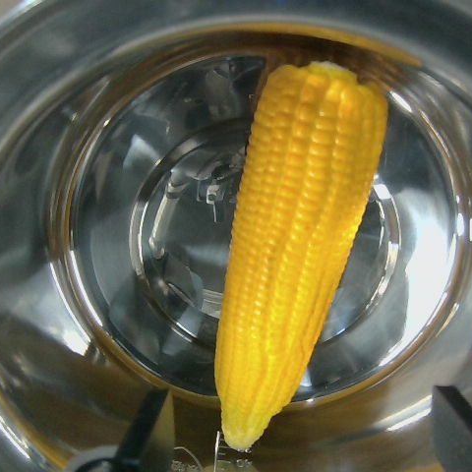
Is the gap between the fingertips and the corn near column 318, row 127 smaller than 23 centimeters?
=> Yes
